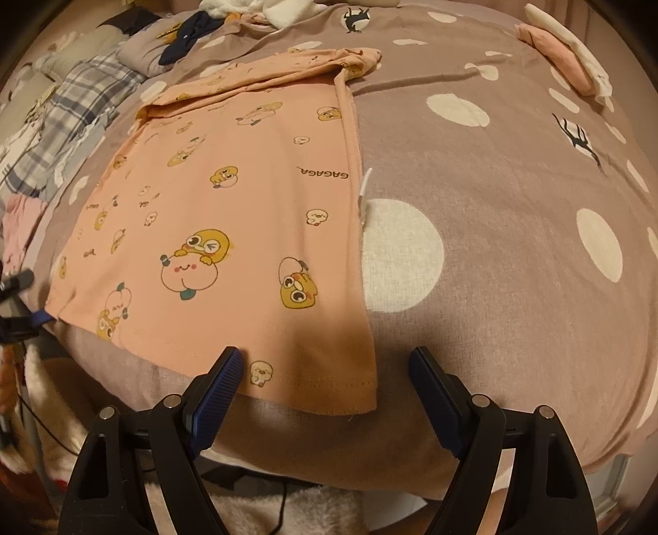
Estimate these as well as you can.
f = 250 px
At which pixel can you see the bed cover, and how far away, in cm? x=514, y=247, 12 cm
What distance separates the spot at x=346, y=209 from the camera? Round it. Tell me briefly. Close to 14 cm.
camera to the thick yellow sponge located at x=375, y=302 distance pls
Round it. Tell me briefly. I can't answer that: there isn't a thick yellow sponge in the photo.
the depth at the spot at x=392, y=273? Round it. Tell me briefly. Looks like 12 cm.
